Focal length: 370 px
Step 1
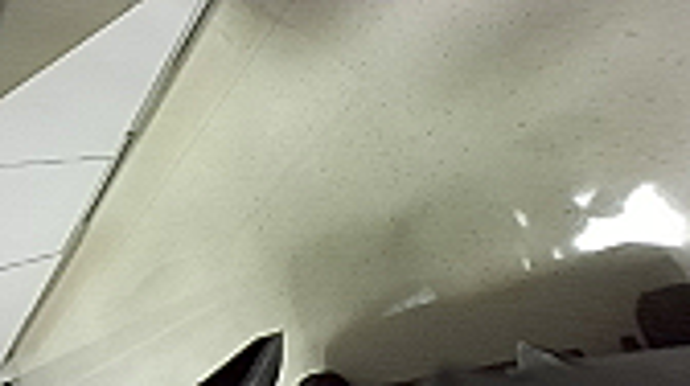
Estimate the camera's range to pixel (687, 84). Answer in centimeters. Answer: About 44.4 cm.
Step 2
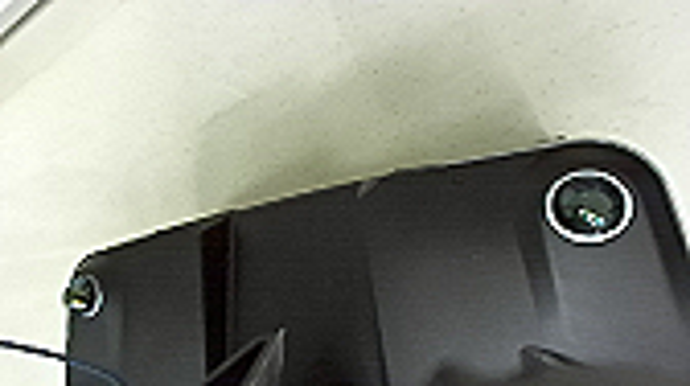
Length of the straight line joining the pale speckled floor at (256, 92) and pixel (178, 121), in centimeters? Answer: About 19.5 cm.
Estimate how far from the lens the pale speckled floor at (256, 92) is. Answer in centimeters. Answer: About 72.1 cm.
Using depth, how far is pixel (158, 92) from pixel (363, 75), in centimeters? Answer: About 46.4 cm.
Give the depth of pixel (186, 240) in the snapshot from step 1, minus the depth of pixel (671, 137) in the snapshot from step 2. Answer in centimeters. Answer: 48.5 cm.
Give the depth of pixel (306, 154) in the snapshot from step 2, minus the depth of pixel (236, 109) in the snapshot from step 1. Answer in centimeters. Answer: -13.2 cm.
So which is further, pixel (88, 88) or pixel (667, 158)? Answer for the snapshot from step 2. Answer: Pixel (88, 88).
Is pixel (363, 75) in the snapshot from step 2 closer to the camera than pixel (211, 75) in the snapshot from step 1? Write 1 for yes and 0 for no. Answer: 1
